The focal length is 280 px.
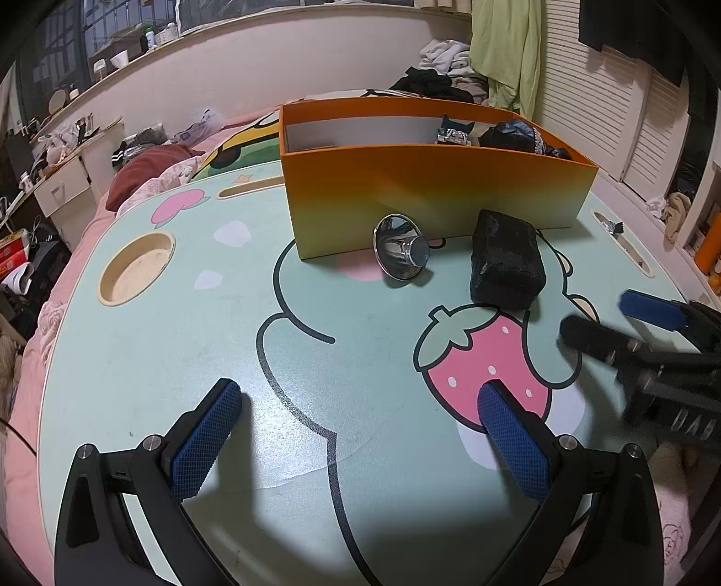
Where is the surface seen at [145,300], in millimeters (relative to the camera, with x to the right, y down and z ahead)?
(-141, 4, 145)

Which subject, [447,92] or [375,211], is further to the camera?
[447,92]

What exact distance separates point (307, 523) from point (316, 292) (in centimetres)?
11.2

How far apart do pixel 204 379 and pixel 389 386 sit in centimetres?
8.7

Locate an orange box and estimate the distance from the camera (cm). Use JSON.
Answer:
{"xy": [433, 197], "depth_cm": 14.8}

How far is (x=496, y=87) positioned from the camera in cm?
87.8

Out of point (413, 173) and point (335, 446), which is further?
point (413, 173)

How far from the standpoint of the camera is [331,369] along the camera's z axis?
0.12 metres

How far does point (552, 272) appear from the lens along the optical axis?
0.535ft

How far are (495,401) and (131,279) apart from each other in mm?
242

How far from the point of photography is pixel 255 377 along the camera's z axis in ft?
0.38

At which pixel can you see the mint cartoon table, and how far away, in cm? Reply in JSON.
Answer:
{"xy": [186, 352], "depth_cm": 12.3}

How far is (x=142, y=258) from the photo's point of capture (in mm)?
178

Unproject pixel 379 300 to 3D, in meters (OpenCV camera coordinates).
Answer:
(0.010, 0.004, 0.146)

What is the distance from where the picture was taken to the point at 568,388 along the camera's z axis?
0.11 metres

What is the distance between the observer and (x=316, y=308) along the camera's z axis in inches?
5.59

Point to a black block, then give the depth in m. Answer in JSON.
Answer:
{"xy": [506, 258], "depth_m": 0.128}

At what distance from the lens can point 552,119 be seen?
2.530 ft

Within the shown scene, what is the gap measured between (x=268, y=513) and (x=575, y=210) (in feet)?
0.97
